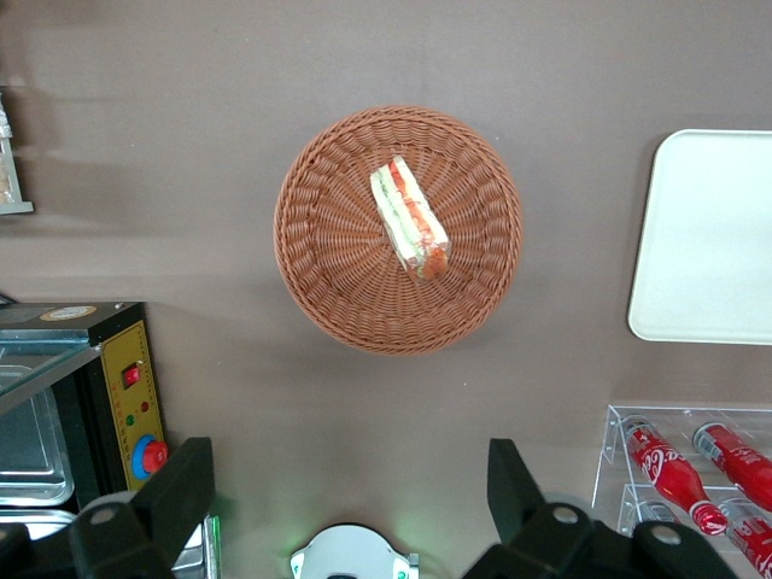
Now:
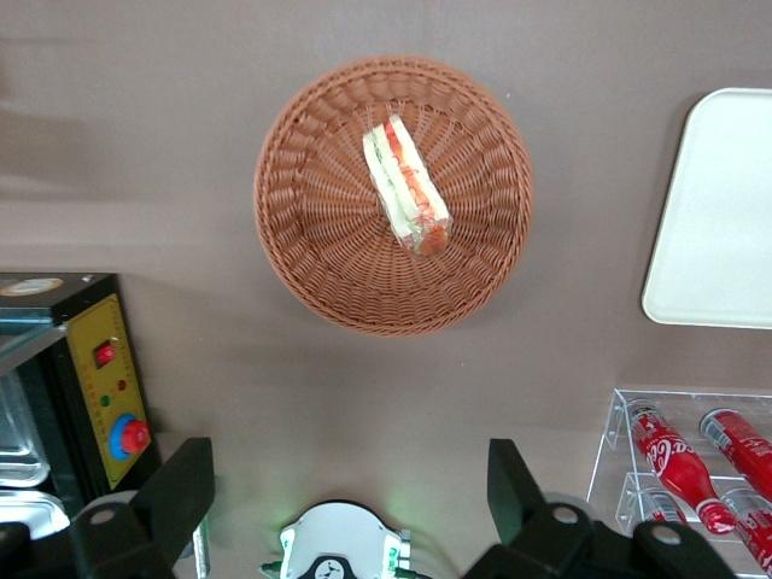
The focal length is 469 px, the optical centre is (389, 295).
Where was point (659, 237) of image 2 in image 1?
[639, 260]
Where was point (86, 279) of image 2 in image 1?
[117, 306]
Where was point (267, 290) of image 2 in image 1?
[282, 315]
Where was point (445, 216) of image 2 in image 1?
[445, 240]
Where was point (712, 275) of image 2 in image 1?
[690, 295]
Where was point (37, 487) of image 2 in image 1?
[61, 506]
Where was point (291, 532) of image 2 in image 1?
[301, 556]
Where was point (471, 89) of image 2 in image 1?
[464, 133]
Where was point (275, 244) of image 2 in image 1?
[292, 270]
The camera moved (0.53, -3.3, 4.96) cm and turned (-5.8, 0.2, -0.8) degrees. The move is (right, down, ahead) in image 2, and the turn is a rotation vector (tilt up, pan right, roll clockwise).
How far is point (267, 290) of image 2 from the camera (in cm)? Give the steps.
In image 1: (282, 315)
Lens distortion: small
Corrected for the turn = (282, 315) rotated by (5.8, -0.2, 0.8) degrees = (280, 266)
Disparity in y = 266 − 290 = -24 px
Pixels from centre = 266 − 295 = -29 px
Depth = (focal length × move down − pixels from centre × move ahead) ÷ disparity = (469 × (-3.3) − (-29) × 4.96) ÷ (-24) = (-1547.7 − (-143.84)) ÷ (-24) = -1403.86 ÷ (-24) = 58.5 cm
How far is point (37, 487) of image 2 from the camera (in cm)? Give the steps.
In image 1: (61, 506)
Lens distortion: small
Corrected for the turn = (61, 506) rotated by (5.8, -0.2, 0.8) degrees = (69, 447)
Disparity in y = 447 − 487 = -40 px
Pixels from centre = 447 − 295 = 152 px
Depth = (focal length × move down − pixels from centre × move ahead) ÷ disparity = (469 × (-3.3) − 152 × 4.96) ÷ (-40) = (-1547.7 − 753.92) ÷ (-40) = -2301.62 ÷ (-40) = 57.5 cm
